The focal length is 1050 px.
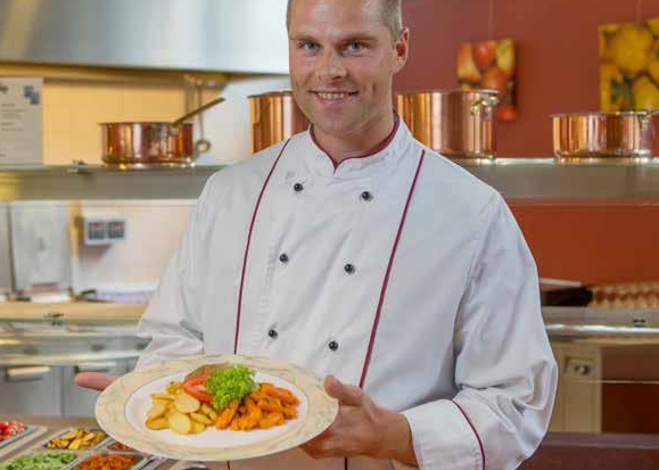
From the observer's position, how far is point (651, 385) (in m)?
4.33

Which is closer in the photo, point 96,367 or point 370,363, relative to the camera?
point 370,363

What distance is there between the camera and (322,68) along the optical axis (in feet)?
5.31

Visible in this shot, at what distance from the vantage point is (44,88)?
17.0ft

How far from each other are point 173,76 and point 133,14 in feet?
1.42

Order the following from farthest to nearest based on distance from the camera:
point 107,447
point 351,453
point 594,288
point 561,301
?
1. point 594,288
2. point 561,301
3. point 107,447
4. point 351,453

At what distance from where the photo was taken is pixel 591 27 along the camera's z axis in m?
5.76

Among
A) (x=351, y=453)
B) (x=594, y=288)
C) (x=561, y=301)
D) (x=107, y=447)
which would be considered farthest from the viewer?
(x=594, y=288)

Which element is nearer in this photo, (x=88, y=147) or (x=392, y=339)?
(x=392, y=339)

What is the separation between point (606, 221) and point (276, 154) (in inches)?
165

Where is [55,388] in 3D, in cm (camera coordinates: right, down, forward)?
(-111, 62, 424)

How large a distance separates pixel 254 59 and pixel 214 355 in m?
4.16

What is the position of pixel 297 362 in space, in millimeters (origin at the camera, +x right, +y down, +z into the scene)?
(-52, 207, 1712)

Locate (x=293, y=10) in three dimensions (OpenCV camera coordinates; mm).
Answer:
(-58, -356, 1668)

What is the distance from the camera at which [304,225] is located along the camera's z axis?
5.78 feet

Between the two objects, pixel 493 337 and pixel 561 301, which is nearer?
pixel 493 337

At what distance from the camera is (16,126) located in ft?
8.64

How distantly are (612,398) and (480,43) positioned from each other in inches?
107

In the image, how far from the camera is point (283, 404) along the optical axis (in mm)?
1506

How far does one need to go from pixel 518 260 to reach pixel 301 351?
1.25ft

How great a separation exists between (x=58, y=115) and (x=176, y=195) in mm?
3041

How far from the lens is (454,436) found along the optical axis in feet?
5.14

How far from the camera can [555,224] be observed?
459cm
